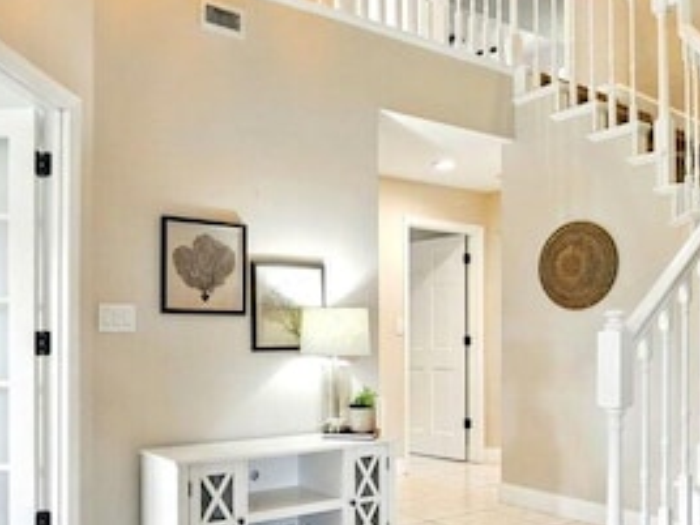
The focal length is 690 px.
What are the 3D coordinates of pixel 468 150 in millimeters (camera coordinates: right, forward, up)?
(789, 4905, 737)

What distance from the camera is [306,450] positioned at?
3082 mm

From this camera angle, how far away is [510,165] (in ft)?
15.4

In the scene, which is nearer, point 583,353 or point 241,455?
point 241,455

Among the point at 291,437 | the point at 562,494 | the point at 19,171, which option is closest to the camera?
the point at 19,171

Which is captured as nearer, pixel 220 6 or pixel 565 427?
pixel 220 6

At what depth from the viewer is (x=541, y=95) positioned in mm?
4616

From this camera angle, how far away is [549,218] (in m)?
4.41

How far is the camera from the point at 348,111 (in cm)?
393

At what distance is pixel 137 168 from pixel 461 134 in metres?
2.21

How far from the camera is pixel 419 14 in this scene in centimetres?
454

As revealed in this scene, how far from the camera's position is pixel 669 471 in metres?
2.35

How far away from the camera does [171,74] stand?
3264mm

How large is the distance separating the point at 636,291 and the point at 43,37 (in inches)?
126

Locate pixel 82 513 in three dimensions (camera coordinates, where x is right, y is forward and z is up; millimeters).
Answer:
(-1135, 2726, -1061)

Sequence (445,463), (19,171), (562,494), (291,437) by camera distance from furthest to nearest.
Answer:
1. (445,463)
2. (562,494)
3. (291,437)
4. (19,171)

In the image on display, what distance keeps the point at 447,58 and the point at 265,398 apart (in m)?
2.42

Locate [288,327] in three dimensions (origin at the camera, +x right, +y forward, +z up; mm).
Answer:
(-323, 3477, -345)

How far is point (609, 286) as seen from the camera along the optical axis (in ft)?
13.3

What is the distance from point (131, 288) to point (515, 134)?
110 inches

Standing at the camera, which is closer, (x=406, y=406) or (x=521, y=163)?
(x=521, y=163)

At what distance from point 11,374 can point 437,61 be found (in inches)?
120

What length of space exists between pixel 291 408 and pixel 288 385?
12 centimetres
